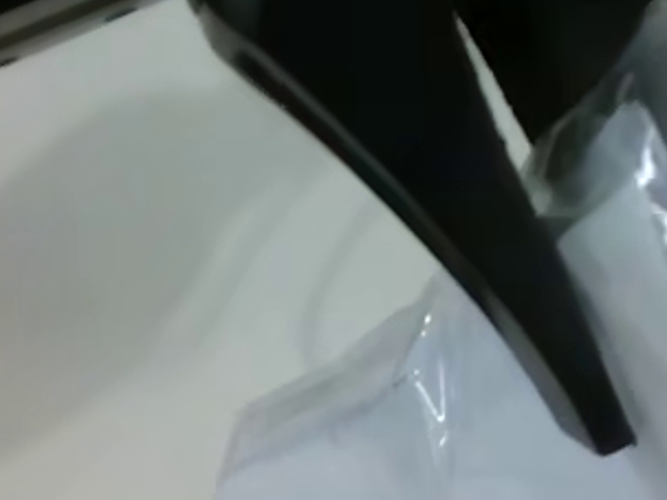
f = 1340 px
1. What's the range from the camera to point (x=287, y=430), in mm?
Around 317 mm
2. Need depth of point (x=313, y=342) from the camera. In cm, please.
Around 33.0 cm
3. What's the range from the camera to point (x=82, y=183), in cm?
Around 43.1 cm
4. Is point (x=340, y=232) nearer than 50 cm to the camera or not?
Yes
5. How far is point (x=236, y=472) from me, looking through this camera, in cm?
Around 32.3 cm
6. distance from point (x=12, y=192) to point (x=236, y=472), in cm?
Around 17.3 cm
